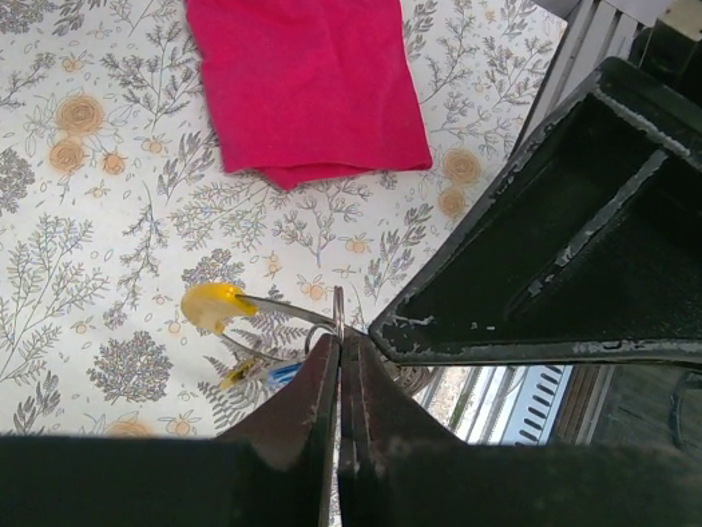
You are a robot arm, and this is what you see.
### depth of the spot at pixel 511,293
From the viewpoint of this photo, the spot at pixel 511,293 is 12.7 cm away.

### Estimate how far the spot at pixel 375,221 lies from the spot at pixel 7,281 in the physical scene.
The 3D distance between the spot at pixel 7,281 and the spot at pixel 375,221 comes to 31.1 cm.

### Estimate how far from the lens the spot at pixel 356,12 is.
Along the camera's viewing axis, the spot at pixel 356,12 is 52.2 cm out.

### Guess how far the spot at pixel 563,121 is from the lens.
The distance from the camera to the spot at pixel 563,121 is 11.9 cm.

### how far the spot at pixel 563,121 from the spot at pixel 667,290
Measured in 3D, the distance from the spot at pixel 563,121 to the spot at pixel 667,290 is 4.4 cm.

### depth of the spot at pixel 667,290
Measured from the camera, the spot at pixel 667,290 is 11.3 cm away.

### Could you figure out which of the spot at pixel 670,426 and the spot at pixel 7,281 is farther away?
Between the spot at pixel 670,426 and the spot at pixel 7,281, the one lying at greater depth is the spot at pixel 670,426.

